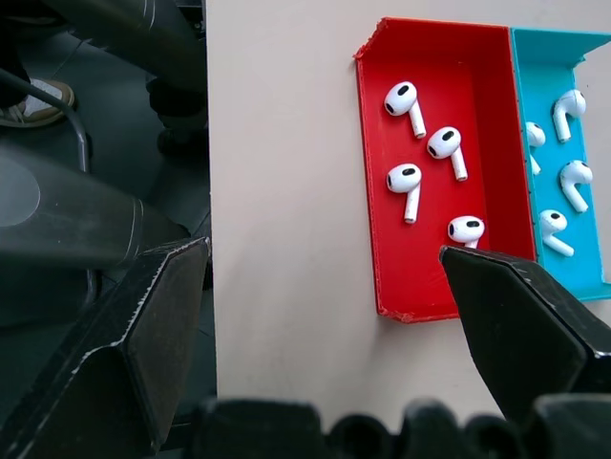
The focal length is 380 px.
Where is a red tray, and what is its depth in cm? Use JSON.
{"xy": [459, 67], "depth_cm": 22.3}
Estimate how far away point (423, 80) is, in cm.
21.8
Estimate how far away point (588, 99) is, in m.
0.242
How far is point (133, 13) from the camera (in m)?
0.396
